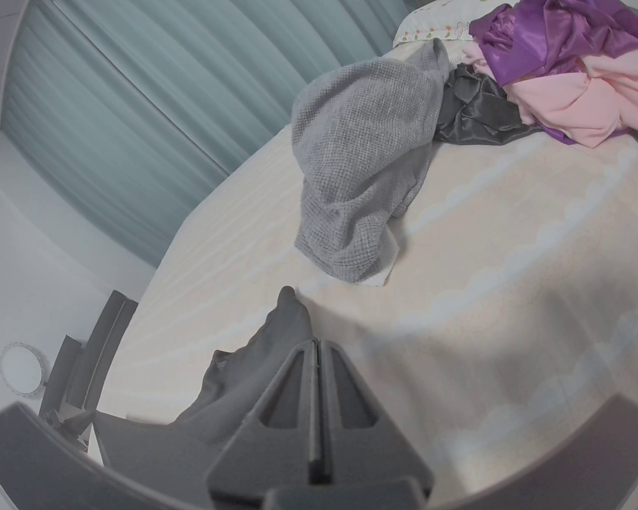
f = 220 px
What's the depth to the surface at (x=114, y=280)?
Approx. 1.681m
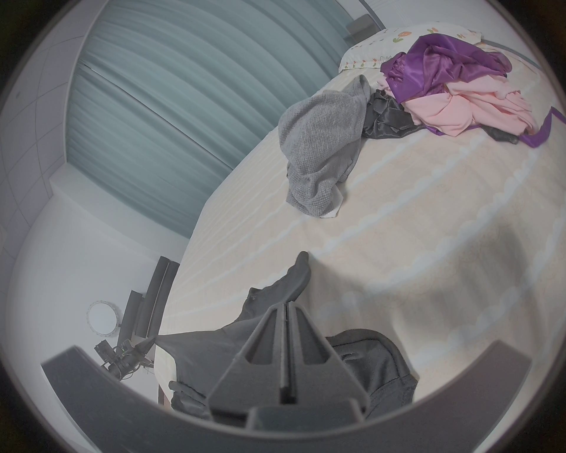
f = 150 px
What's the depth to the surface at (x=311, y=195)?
Approx. 0.209m
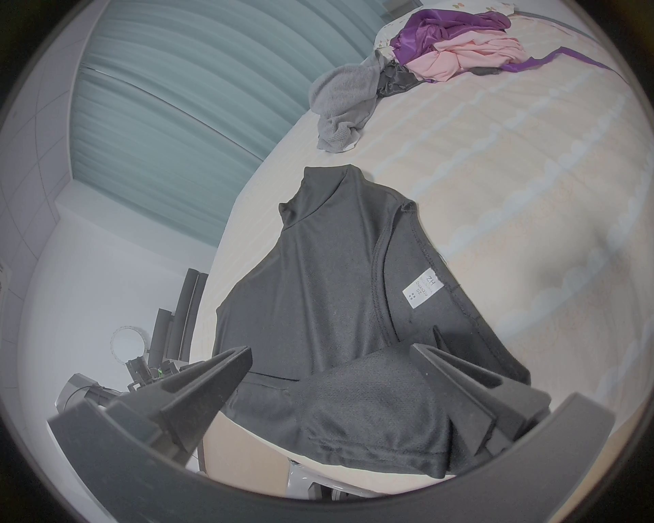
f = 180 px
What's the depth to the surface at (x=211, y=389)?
Approx. 0.054m
